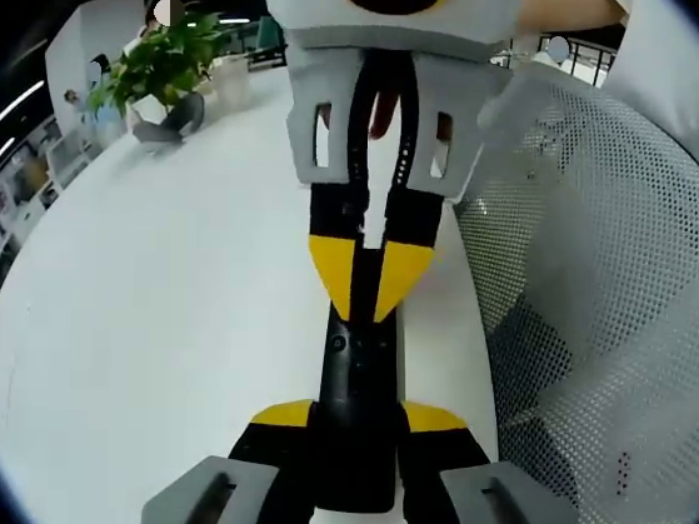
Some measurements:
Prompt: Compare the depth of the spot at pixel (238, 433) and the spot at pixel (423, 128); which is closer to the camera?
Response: spot at pixel (423, 128)

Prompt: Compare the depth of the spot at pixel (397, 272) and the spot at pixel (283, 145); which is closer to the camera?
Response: spot at pixel (397, 272)

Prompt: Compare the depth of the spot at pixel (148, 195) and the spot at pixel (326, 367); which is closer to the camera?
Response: spot at pixel (326, 367)

